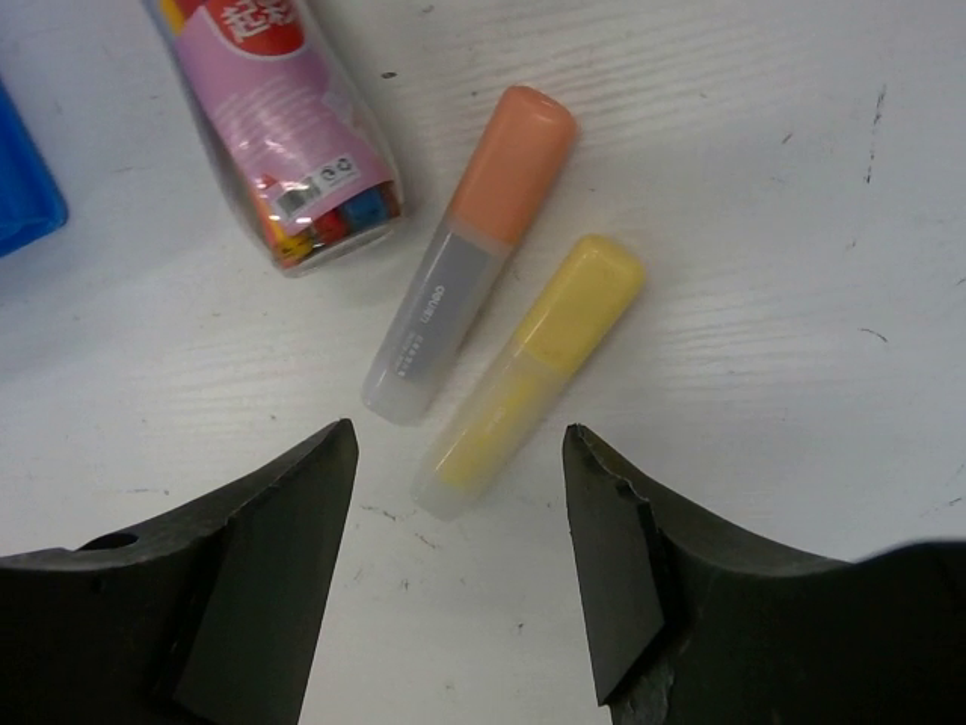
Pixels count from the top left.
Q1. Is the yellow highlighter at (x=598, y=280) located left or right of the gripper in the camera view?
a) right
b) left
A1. a

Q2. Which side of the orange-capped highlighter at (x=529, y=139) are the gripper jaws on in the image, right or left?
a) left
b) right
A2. a

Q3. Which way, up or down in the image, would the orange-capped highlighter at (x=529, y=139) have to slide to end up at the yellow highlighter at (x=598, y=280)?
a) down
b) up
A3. a

